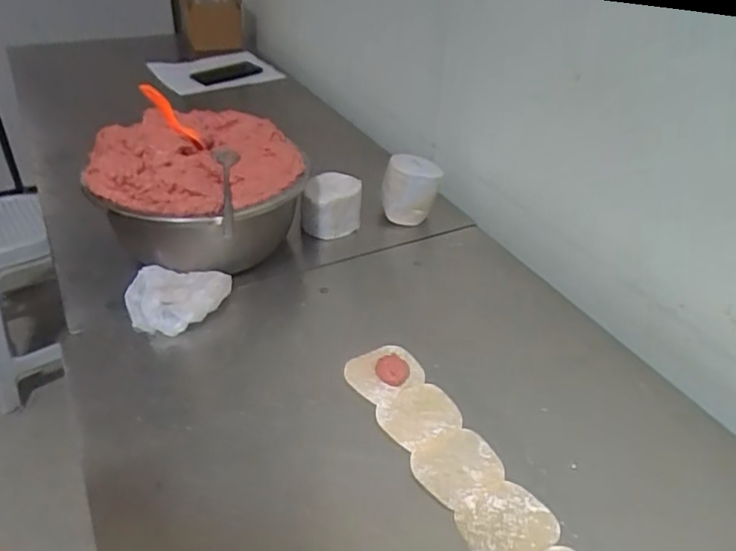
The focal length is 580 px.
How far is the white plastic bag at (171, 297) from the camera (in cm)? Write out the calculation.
Edges: (124, 294), (221, 303)
Physical size ≈ 12.1 cm
Size in pixels = √((221 − 124)² + (303 − 294)²) = 97 px
Distance = focal length × physical size / size in pixels = 580 × 12.1 / 97 = 72.4 cm
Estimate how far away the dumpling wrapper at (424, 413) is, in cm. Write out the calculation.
Edges: (383, 430), (451, 398)
Physical size ≈ 7.8 cm
Size in pixels = √((451 − 383)² + (430 − 398)²) = 75 px
Distance = focal length × physical size / size in pixels = 580 × 7.8 / 75 = 60.3 cm
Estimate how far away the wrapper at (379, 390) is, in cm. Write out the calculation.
Edges: (352, 388), (415, 358)
Physical size ≈ 7.8 cm
Size in pixels = √((415 − 352)² + (388 − 358)²) = 70 px
Distance = focal length × physical size / size in pixels = 580 × 7.8 / 70 = 64.6 cm
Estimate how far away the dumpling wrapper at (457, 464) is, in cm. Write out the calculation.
Edges: (420, 484), (488, 443)
Physical size ≈ 7.7 cm
Size in pixels = √((488 − 420)² + (484 − 443)²) = 79 px
Distance = focal length × physical size / size in pixels = 580 × 7.7 / 79 = 56.5 cm
